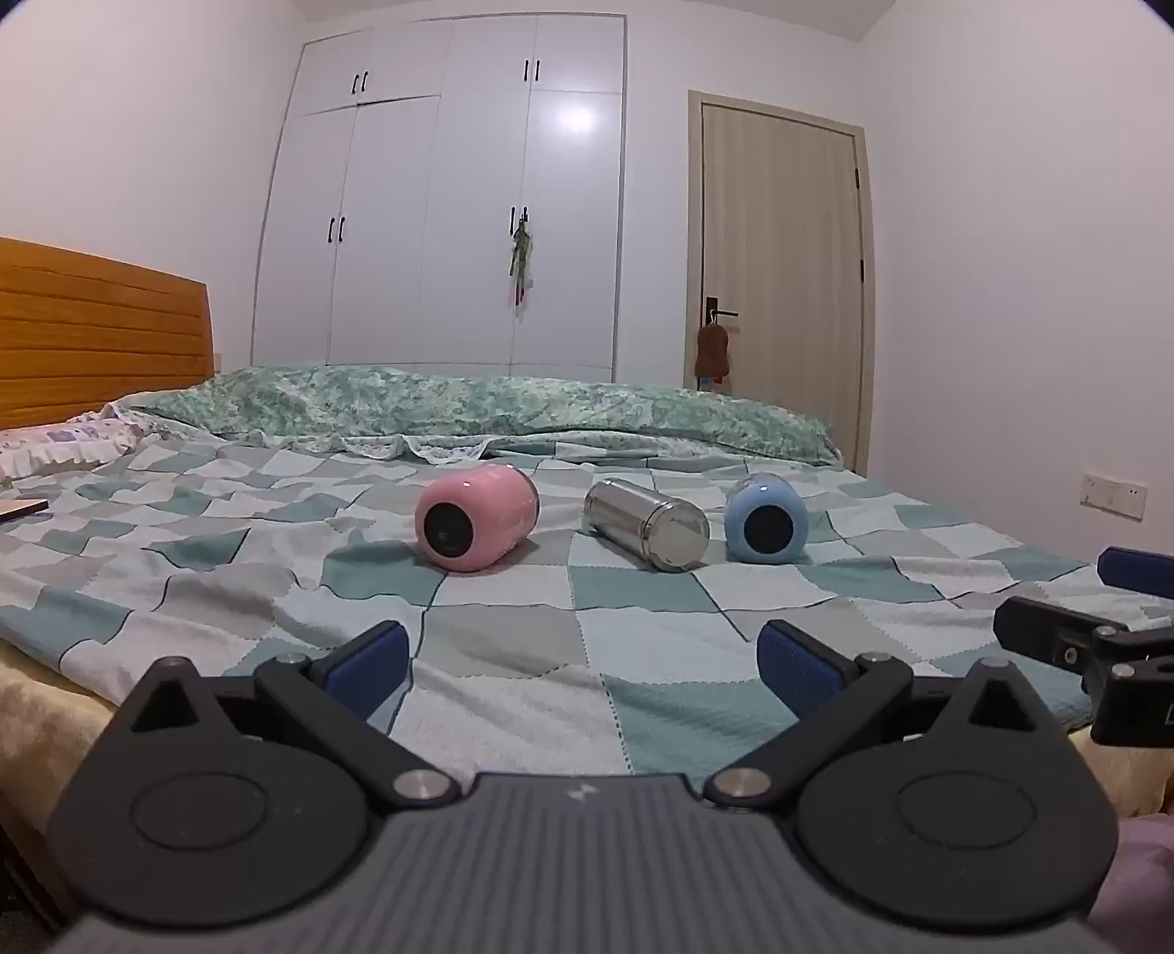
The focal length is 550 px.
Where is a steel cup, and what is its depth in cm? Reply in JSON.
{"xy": [647, 525], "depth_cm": 45.7}
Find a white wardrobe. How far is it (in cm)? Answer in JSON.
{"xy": [439, 206], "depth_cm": 207.9}
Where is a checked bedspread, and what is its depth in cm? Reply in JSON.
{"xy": [513, 646], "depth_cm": 29.1}
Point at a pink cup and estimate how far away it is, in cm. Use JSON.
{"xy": [476, 518], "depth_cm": 41.7}
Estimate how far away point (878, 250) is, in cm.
213.4
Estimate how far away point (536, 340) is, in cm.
218.6
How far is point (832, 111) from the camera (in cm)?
201.6
